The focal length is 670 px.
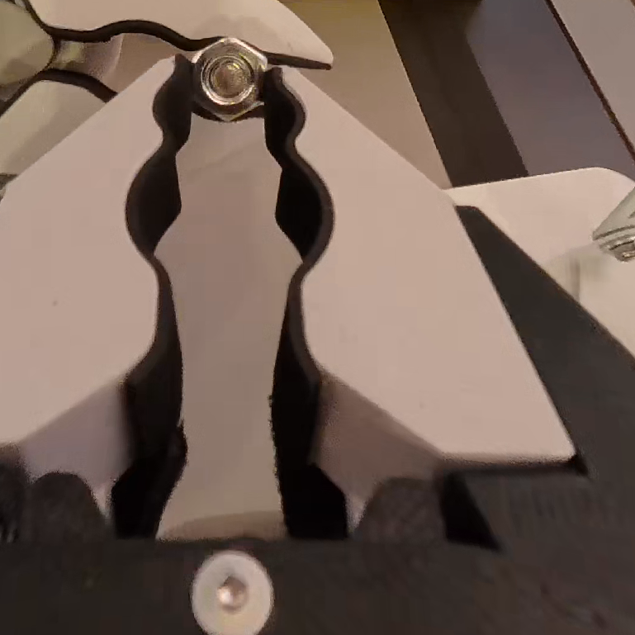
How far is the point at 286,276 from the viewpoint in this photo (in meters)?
0.314

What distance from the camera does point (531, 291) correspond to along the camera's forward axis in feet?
0.286

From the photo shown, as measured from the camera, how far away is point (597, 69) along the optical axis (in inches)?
16.12

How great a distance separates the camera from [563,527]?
0.068 m

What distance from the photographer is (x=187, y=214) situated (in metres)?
0.308

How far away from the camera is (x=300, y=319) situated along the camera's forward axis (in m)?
0.080

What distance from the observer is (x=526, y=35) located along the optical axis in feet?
1.325

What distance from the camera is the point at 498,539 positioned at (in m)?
0.067

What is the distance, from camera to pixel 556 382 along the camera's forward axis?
78 millimetres
